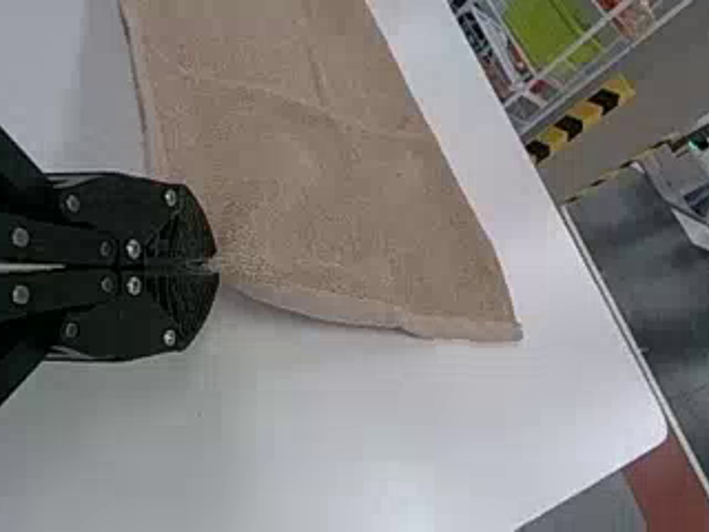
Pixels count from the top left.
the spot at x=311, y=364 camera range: 27 cm
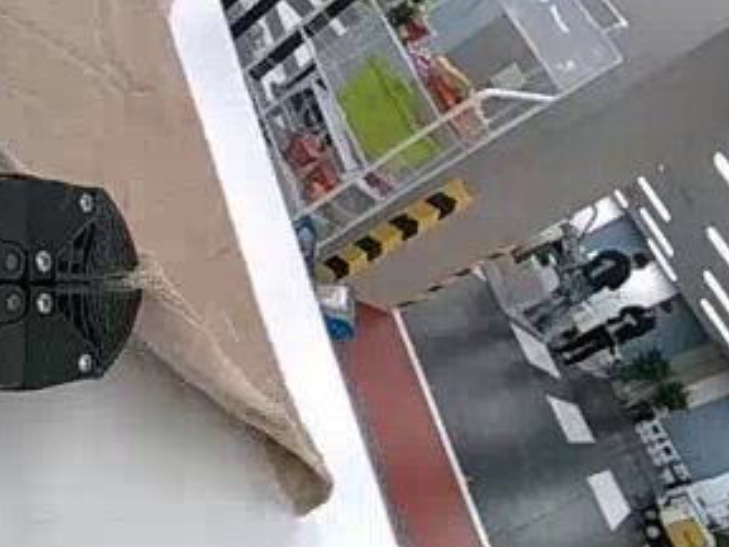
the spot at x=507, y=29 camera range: 246 cm
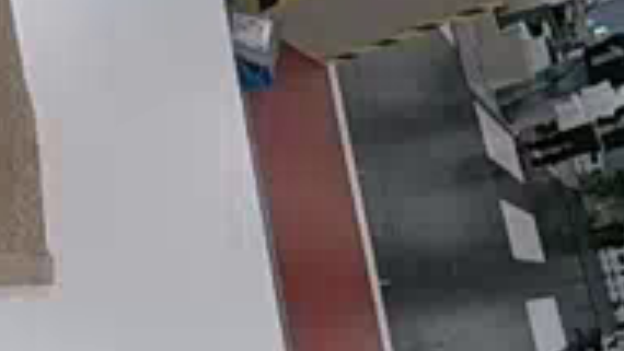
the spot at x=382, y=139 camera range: 391 cm
